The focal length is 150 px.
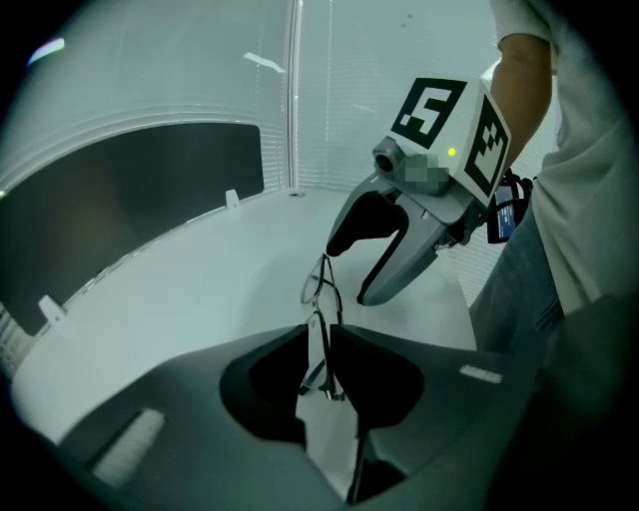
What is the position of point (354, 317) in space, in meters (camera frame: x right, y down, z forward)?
(0.039, 0.071, 0.155)

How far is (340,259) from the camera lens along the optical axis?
0.24 m

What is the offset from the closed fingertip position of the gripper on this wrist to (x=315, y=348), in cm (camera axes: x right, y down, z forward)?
(-1.2, 4.2, 2.5)

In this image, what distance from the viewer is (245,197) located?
464 millimetres

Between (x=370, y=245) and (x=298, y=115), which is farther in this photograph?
(x=298, y=115)

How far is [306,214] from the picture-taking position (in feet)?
1.30

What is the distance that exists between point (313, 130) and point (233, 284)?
27.24 inches

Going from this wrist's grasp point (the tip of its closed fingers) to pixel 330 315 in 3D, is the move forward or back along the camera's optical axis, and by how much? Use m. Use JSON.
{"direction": "forward", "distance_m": 0.047}

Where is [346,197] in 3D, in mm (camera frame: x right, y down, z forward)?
(106, -219, 560)

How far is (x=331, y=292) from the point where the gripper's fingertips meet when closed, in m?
0.07

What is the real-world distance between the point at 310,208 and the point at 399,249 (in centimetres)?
37.0

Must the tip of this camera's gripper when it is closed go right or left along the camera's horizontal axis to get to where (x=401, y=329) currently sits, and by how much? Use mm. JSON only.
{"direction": "right", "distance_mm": 82}

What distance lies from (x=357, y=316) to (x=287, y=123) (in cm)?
77.7

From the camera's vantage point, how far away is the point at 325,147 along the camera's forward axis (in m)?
0.57

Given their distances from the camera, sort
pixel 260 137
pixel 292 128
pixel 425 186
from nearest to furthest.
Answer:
pixel 425 186 < pixel 260 137 < pixel 292 128

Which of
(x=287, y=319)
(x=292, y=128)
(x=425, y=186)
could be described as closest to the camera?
(x=425, y=186)

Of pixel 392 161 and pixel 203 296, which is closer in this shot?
pixel 392 161

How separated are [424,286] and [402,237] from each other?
0.14m

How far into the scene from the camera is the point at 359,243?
0.28 meters

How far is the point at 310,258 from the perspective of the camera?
239mm

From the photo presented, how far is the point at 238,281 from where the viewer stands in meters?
0.19

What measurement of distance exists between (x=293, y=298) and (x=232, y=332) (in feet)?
0.25

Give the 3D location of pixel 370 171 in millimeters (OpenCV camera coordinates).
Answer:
(208, -333, 548)

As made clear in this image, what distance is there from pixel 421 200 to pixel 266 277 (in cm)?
19.5

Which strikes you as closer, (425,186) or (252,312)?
(425,186)

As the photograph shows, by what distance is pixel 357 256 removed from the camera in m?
0.25

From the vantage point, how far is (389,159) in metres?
0.10
